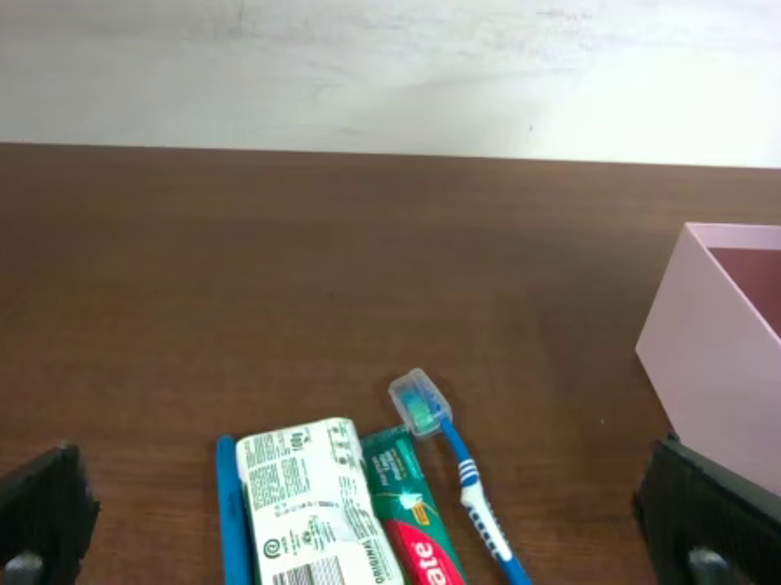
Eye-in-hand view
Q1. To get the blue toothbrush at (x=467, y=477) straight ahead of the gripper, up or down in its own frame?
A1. down

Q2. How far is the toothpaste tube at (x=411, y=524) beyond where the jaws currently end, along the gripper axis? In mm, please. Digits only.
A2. 98

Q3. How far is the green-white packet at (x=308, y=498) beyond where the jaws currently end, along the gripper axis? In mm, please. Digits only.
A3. 99

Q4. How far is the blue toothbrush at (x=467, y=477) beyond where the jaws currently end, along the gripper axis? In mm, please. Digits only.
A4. 127

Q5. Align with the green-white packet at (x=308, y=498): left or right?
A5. left

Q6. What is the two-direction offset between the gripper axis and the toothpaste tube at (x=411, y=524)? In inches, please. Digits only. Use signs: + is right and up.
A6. [0.7, -5.1]

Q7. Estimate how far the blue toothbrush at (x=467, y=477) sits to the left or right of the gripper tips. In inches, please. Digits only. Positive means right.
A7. 1.8

